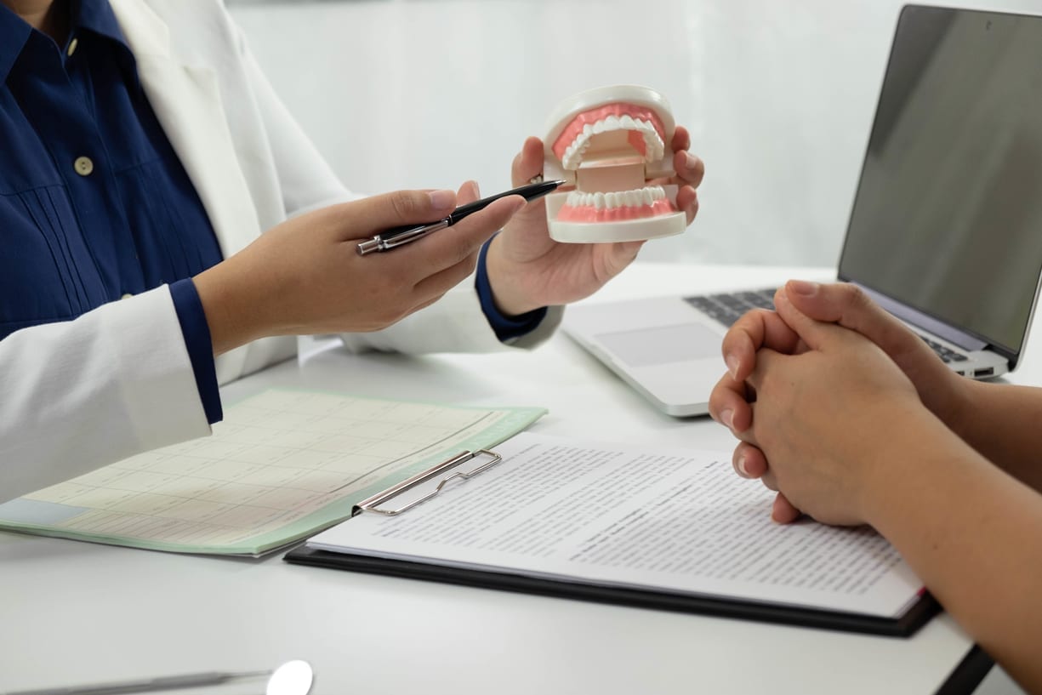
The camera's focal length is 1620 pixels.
When the teeth model @ (612, 166) and the clipboard @ (586, 589) are compared by camera distance, the farther is the teeth model.
As the crow flies, the laptop keyboard @ (765, 300) to the printed document @ (633, 528) is 42.8 centimetres.
Between the black pen @ (448, 221) and the laptop keyboard @ (765, 300), the greater distance from the camera belongs to the laptop keyboard.
The depth of the printed document @ (633, 528) is 81.1 centimetres.
The shirt cuff @ (198, 346) sits 86.9 centimetres from the camera.
By my estimate, the surface at (987, 431) is 85.6 centimetres from the camera.
